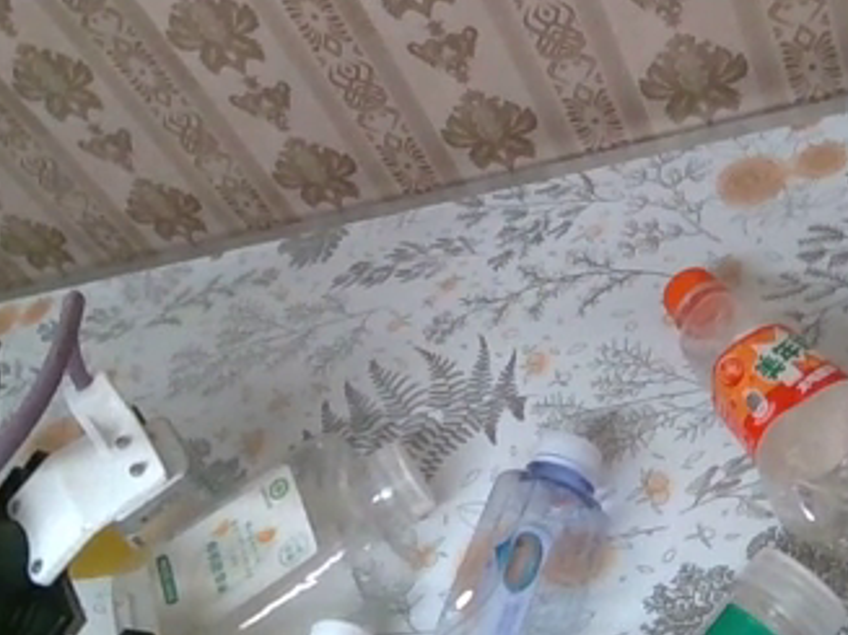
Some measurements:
Q1. Should the hand be moved left or right to match up with the orange-capped bottle seen at 781,400? Answer in a sentence.
A1. To grasp the orange-capped bottle seen at 781,400, the jaws have to slide right.

Q2. If the gripper moves 40 cm in the direction it points, is it still short of the orange-capped bottle seen at 781,400, or not?
A2. No.

